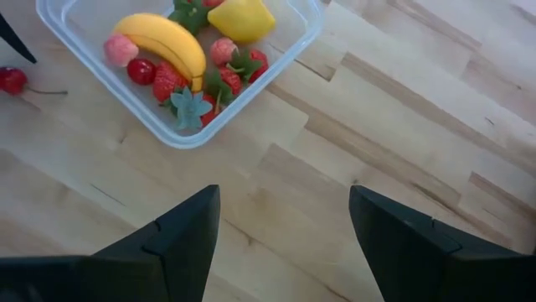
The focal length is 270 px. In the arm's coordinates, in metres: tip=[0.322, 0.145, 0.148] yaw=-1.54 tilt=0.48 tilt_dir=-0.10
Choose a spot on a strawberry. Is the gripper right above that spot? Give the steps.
Strawberry: pixel (170, 80)
Going straight down, the gripper lands at: (267, 189)
Gap right in the image: about -0.087 m
Gap up in the image: about 0.095 m
Image right, in the arm's axes = (cos(yaw), sin(yaw)) = (cos(-1.54), sin(-1.54)) = (0.031, -1.000)
Image up, in the arm's axes = (-sin(yaw), cos(yaw)) = (1.000, 0.031)
Move = gap right * image right + gap up * image up = -0.087 * (0.031, -1.000) + 0.095 * (1.000, 0.031) = (0.092, 0.090) m
Goal = tip + move = (0.322, 0.145) + (0.092, 0.090) = (0.414, 0.235) m
Length of the move = sqrt(0.092^2 + 0.090^2) = 0.129 m
Lined up (within 0.02 m)? 0.129 >= 0.02, so no
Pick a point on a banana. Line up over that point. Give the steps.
Banana: pixel (159, 36)
Going straight down, the gripper lands at: (267, 189)
Gap right in the image: about -0.098 m
Gap up in the image: about 0.133 m
Image right, in the arm's axes = (cos(yaw), sin(yaw)) = (cos(-1.54), sin(-1.54)) = (0.031, -1.000)
Image up, in the arm's axes = (-sin(yaw), cos(yaw)) = (1.000, 0.031)
Move = gap right * image right + gap up * image up = -0.098 * (0.031, -1.000) + 0.133 * (1.000, 0.031) = (0.130, 0.102) m
Goal = tip + move = (0.322, 0.145) + (0.130, 0.102) = (0.452, 0.247) m
Length of the move = sqrt(0.130^2 + 0.102^2) = 0.165 m
Lined up before the move (within 0.02 m)? 0.165 >= 0.02, so no
